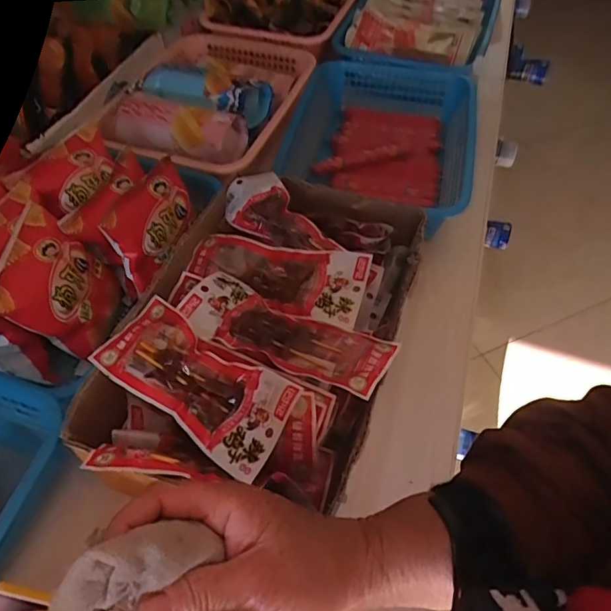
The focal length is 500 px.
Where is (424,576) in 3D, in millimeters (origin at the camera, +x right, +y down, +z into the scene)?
(67, 151, 280)

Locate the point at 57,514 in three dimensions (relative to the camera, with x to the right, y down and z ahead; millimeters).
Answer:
(-223, 189, 453)

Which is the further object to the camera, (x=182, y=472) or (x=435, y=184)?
(x=435, y=184)

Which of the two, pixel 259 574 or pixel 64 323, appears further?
pixel 64 323

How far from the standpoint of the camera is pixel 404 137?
78.2 cm

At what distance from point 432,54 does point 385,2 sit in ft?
0.649

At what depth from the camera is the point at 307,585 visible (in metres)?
0.257

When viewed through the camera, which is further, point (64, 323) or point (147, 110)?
point (147, 110)

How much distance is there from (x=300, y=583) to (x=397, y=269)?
1.338 feet

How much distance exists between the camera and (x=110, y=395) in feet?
1.486

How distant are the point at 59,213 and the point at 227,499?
43.0 centimetres

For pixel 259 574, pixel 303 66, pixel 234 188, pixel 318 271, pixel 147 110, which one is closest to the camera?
pixel 259 574

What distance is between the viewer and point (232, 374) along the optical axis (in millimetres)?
419

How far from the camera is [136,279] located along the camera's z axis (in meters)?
0.547

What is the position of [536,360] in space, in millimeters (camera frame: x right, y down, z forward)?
(681, 162, 1483)

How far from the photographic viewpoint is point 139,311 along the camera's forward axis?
483mm

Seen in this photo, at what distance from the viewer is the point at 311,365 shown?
1.432 ft

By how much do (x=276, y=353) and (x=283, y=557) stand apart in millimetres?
205

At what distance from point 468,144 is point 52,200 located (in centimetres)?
51.1

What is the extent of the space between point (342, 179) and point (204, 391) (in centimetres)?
42.9

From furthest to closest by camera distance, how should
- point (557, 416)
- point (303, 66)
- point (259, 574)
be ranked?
1. point (303, 66)
2. point (557, 416)
3. point (259, 574)

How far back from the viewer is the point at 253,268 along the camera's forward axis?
53.7 centimetres

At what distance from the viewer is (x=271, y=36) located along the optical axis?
0.881 metres
